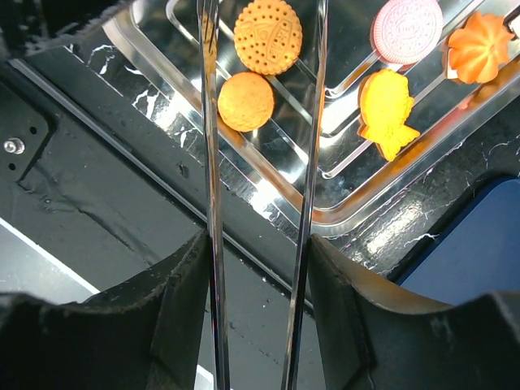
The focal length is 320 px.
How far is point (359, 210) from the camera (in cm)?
25.1
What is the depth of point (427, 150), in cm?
23.4
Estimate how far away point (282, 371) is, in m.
0.310
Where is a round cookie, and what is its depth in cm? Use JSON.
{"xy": [268, 28], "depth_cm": 21.4}
